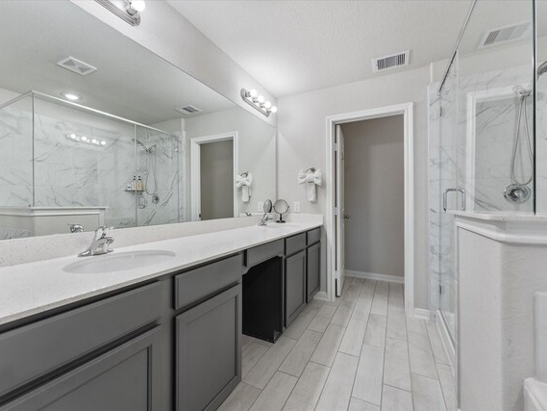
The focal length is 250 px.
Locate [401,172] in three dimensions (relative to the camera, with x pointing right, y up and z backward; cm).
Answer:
(168, 43, -339)

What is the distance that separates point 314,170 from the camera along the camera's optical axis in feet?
9.26

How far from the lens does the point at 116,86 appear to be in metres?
1.37

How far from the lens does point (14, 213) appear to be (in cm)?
99

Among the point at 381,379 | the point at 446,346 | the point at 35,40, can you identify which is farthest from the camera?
the point at 446,346

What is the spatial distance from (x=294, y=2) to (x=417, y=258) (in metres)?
2.39

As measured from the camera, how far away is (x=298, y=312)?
2211 mm

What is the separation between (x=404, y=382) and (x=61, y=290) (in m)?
1.84

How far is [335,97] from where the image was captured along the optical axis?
2.81 metres

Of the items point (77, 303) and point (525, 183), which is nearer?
point (77, 303)

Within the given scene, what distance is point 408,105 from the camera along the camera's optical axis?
2.50 metres

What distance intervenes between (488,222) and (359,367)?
4.13 ft

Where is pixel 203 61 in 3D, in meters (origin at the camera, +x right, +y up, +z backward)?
(-0.55, 1.12, -1.93)

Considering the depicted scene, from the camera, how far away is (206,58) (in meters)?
1.96

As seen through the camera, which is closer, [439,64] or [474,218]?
[474,218]

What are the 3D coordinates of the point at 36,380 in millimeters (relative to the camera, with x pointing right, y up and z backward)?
(-587, -432, -598)

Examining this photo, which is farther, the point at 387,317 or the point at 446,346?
the point at 387,317

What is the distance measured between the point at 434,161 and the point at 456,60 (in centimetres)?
82

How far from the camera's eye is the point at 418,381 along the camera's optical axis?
1.57 m

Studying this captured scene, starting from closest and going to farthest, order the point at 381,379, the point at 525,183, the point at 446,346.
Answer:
the point at 525,183, the point at 381,379, the point at 446,346

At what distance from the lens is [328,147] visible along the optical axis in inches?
110

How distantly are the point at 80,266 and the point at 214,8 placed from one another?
1.77 metres

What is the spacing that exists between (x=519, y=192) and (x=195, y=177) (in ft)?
6.38
